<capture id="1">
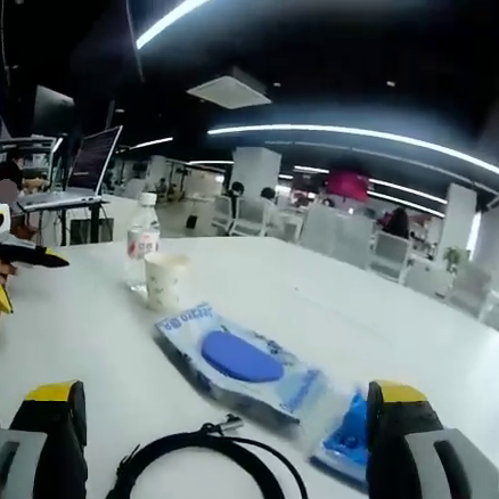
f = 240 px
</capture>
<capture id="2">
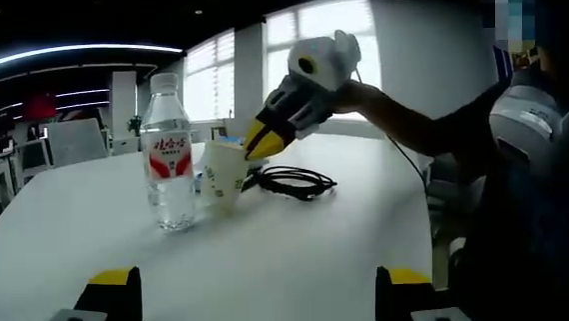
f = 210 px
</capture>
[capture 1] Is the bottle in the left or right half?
left
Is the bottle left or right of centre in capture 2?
left
